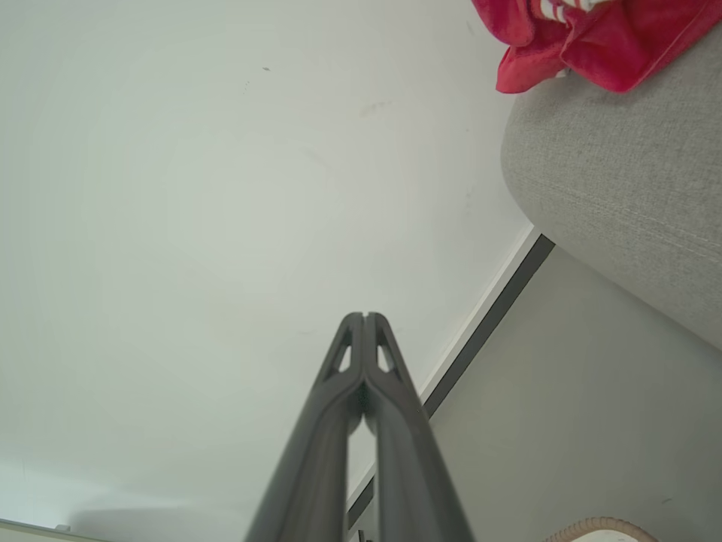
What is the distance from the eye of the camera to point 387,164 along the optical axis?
62.5 centimetres

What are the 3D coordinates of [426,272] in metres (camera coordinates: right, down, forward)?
(0.129, 0.002, 0.718)

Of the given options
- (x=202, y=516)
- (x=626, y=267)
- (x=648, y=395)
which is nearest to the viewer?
(x=626, y=267)

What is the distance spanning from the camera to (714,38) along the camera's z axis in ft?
0.574

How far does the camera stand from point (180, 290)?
0.682 m

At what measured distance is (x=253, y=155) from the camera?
0.599m

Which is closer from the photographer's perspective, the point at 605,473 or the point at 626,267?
the point at 626,267

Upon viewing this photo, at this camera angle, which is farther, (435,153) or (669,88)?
(435,153)

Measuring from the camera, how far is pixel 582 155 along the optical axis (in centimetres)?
26.2

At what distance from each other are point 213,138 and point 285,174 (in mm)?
117

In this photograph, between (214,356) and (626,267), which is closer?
(626,267)

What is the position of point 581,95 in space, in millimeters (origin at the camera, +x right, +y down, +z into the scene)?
(160, -128, 267)

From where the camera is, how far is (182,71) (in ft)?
1.780

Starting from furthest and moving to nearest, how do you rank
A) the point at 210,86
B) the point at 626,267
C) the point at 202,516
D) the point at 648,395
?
1. the point at 202,516
2. the point at 210,86
3. the point at 648,395
4. the point at 626,267

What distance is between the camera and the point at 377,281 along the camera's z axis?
715mm

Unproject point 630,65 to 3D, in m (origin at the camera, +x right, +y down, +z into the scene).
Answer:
(0.158, -0.120, 0.212)

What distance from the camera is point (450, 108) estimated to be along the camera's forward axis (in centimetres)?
59.8

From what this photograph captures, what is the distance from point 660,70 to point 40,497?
1.382 m

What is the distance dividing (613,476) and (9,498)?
1.341m

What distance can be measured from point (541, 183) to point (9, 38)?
27.76 inches

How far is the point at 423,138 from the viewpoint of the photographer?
0.615 m

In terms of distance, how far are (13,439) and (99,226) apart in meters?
0.597

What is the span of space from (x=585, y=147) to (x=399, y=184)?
39.8cm
